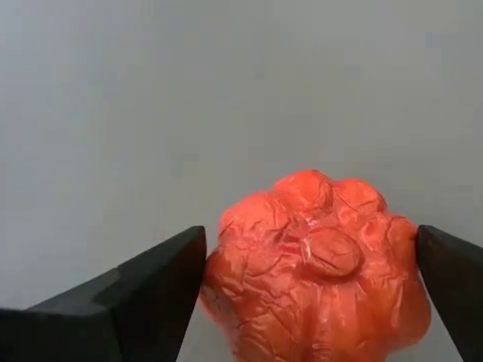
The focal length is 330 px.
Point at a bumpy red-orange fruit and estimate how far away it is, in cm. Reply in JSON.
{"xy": [314, 298], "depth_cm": 8.5}
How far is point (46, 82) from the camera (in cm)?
15.7
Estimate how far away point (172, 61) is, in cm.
16.9
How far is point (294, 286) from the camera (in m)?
0.09
